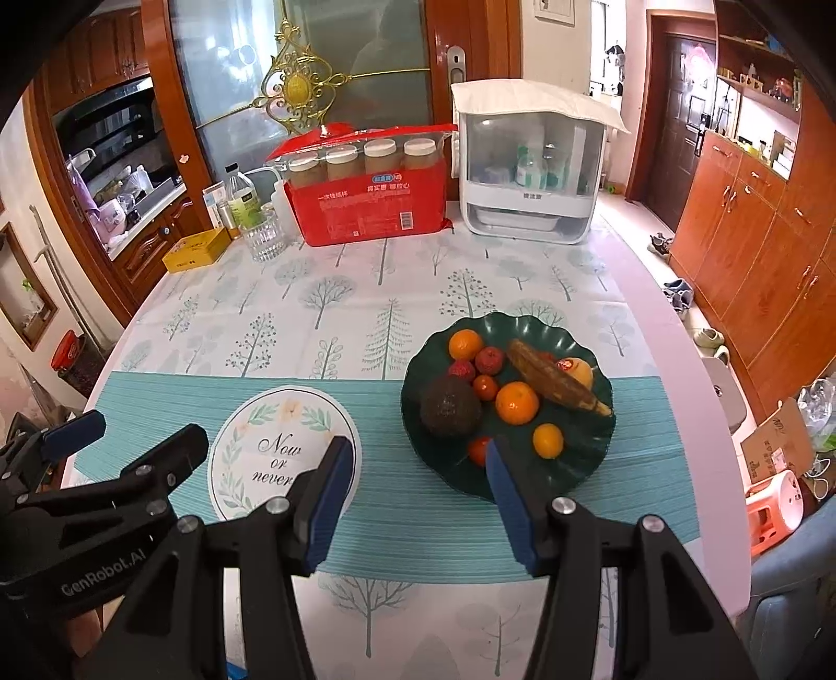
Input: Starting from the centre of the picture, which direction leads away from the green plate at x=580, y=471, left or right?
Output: left
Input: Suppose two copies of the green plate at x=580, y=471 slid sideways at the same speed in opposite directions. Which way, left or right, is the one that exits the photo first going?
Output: right
